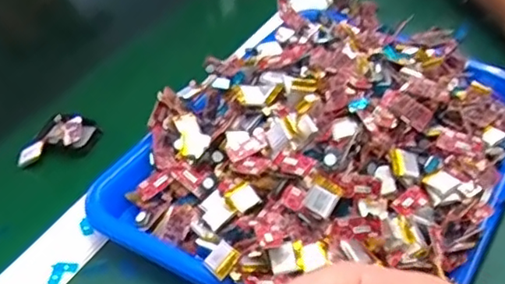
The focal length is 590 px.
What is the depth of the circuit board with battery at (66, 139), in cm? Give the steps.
Edge pixels: (19, 152), (101, 132)
Real size ≈ 6.8 cm
Size in pixels = √((101 − 19)² + (152 − 132)²) = 84 px
Distance from the camera = focal length × real size / size in pixels = 590 × 6.8 / 84 = 47.8 cm
